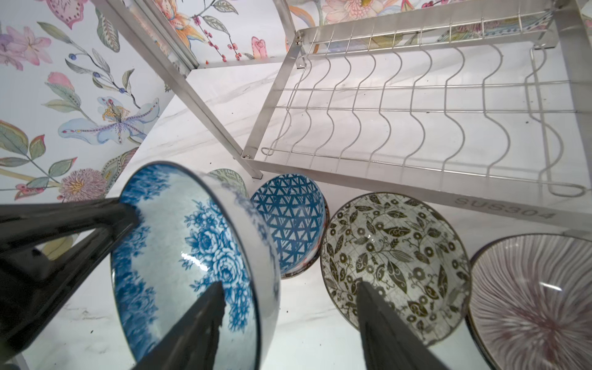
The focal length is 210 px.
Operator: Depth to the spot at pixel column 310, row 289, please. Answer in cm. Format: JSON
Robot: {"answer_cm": 26.1}
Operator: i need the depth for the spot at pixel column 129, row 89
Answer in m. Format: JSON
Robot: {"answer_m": 0.572}
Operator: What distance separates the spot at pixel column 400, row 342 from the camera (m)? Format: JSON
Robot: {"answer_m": 0.061}
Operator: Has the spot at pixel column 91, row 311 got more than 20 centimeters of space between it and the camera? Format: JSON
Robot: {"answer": true}
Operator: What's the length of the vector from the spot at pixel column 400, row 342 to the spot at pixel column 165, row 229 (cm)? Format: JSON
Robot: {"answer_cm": 14.3}
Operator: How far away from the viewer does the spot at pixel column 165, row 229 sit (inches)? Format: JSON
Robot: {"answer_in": 5.6}
